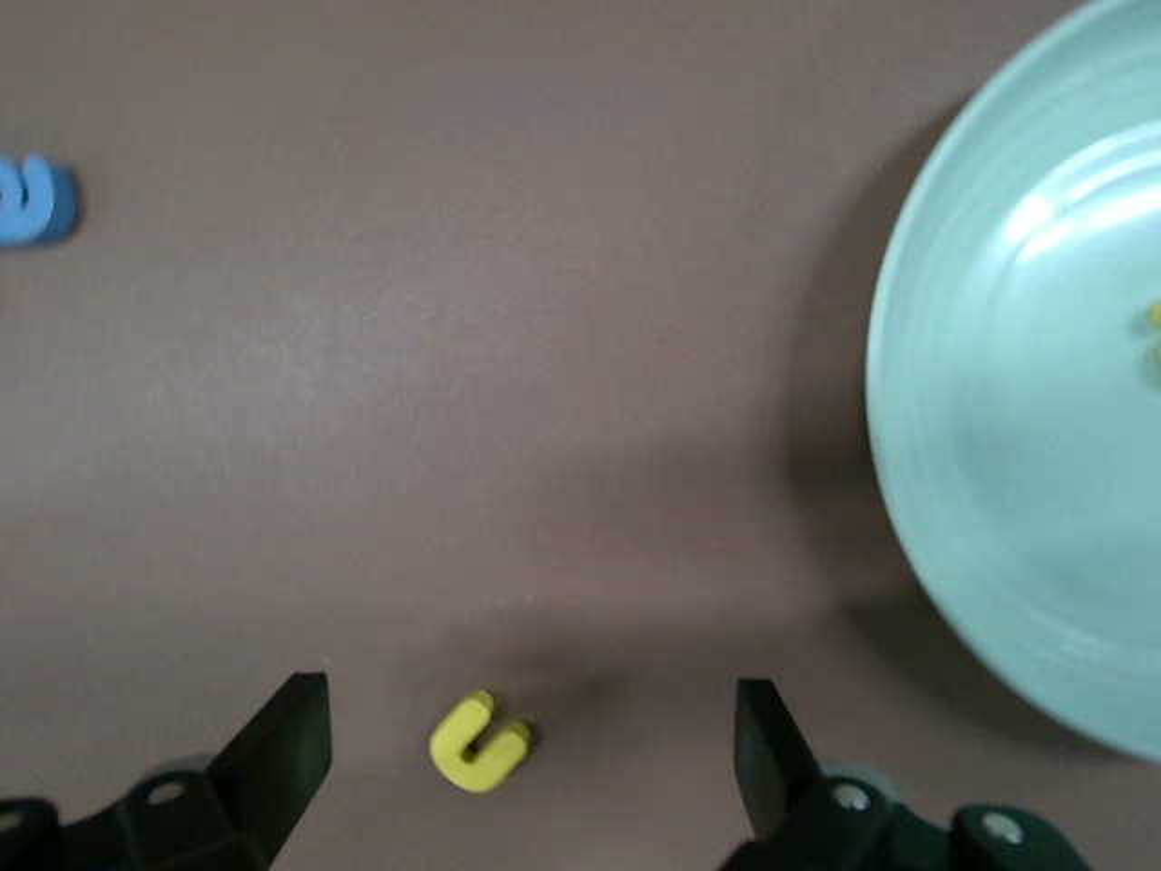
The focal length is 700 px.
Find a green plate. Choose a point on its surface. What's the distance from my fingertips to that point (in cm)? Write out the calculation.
Where the fingertips would meet: pixel (538, 694), depth ~ 16.4 cm
Green plate: pixel (1013, 358), depth ~ 19.0 cm
Forward = object depth - fingertip depth = 19.0 - 16.4 = 2.6 cm
Right of the fingertips ~ 12.7 cm
Down from the fingertips ~ -8.2 cm
Straight-line distance = sqrt(forward**2 + right**2 + down**2) = sqrt(2.6**2 + 12.7**2 + (-8.2)**2) = 15.3 cm
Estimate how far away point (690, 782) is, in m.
0.207
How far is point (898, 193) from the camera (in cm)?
19.5
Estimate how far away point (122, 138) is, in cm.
20.5
